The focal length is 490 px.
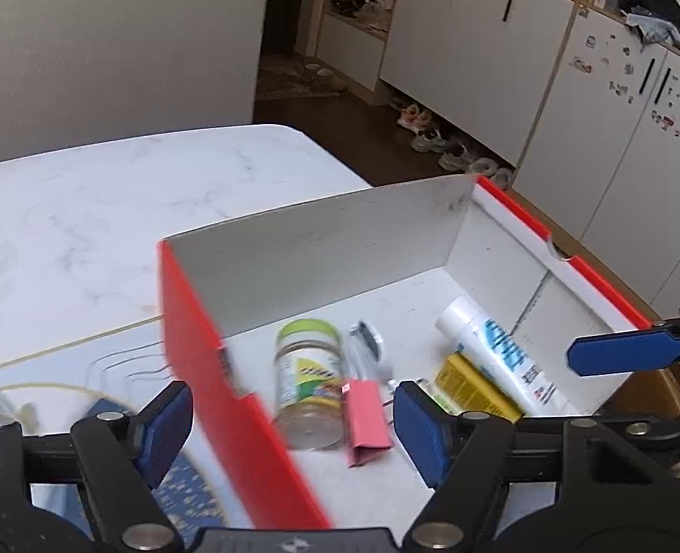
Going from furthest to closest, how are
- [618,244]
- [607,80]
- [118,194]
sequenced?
1. [618,244]
2. [607,80]
3. [118,194]

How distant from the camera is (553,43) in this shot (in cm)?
169.6

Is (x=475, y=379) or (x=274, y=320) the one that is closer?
(x=475, y=379)

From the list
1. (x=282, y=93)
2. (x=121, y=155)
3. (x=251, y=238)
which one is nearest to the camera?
(x=251, y=238)

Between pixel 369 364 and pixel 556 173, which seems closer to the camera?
pixel 369 364

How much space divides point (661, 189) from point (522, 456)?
1.876 metres

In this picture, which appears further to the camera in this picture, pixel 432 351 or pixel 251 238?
pixel 432 351

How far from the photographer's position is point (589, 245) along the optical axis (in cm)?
184.1

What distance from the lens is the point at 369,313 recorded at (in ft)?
1.346

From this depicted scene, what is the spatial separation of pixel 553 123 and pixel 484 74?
40.6 centimetres

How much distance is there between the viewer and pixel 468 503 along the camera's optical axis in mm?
68

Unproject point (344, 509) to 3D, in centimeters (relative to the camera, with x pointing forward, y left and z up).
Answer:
(28.0, -0.5, -14.3)

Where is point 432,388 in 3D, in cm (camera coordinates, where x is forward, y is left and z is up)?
(36.7, -7.1, -8.5)

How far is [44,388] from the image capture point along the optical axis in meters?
0.291

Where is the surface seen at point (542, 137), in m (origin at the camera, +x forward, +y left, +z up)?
(1.884, -0.852, 0.571)

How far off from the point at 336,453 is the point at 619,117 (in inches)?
70.68

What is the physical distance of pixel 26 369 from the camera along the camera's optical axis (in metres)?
0.298

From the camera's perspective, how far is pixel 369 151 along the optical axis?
228.7 centimetres

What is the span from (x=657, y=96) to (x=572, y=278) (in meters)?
1.577

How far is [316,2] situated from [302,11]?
0.120 m

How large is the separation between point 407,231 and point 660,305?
172.3 centimetres

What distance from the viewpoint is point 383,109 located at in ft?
8.850

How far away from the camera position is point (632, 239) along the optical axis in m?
1.675
